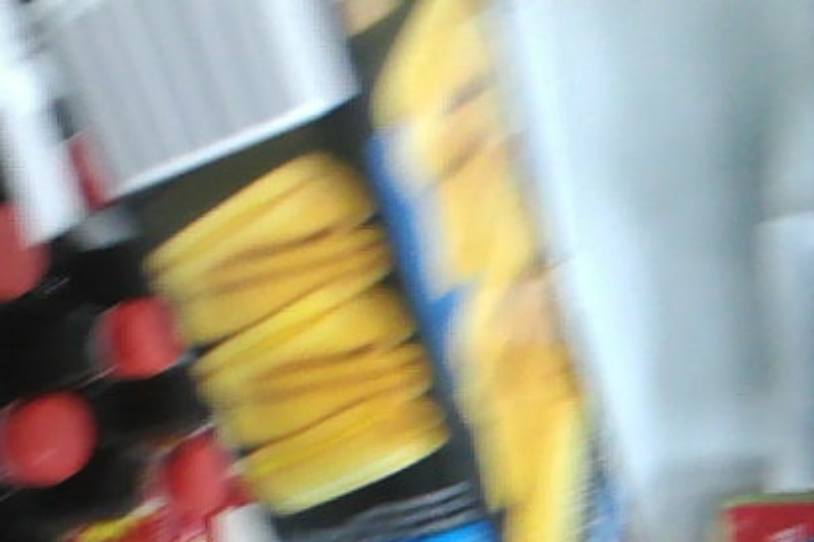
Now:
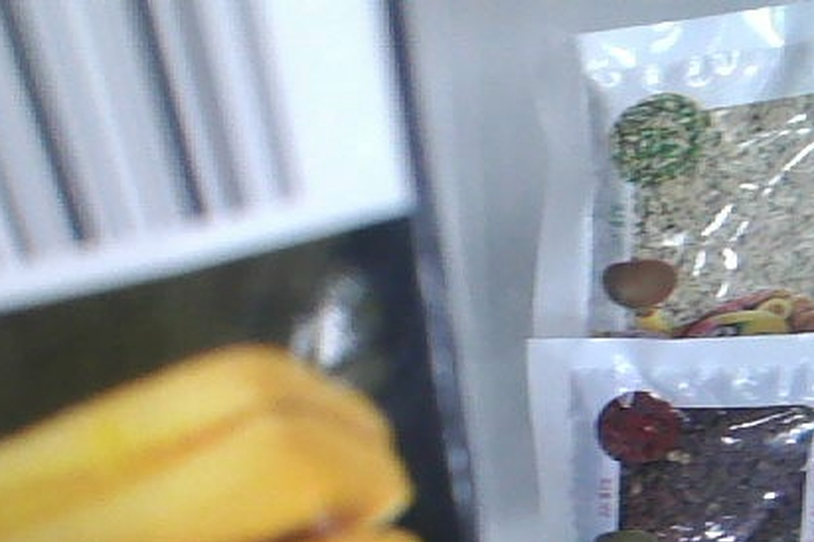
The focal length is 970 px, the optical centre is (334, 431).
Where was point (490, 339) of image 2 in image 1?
[740, 225]
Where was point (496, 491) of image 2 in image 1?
[749, 368]
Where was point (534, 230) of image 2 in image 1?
[781, 120]
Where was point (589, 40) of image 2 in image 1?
out of view
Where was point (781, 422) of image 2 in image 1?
out of view
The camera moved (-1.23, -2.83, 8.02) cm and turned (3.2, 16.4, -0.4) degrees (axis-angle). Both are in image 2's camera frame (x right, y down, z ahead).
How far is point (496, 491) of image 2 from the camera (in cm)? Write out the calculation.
Match in image 1: (749, 368)
Lens distortion: small
Corrected for the turn = (749, 368) rotated by (-3.2, -16.4, 0.4) degrees = (449, 427)
Parallax in y = 427 − 491 = -64 px
Pixels from centre = 427 − 431 = -4 px
Depth = (focal length × move down − pixels from centre × move ahead) ÷ parallax = (970 × (-2.83) − (-4) × 8.02) ÷ (-64) = (-2745.1 − (-32.08)) ÷ (-64) = -2713.02 ÷ (-64) = 42.4 cm
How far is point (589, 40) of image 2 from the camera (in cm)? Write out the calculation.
Match in image 1: out of view, so can't triangulate
Depth ≈ 26.6 cm
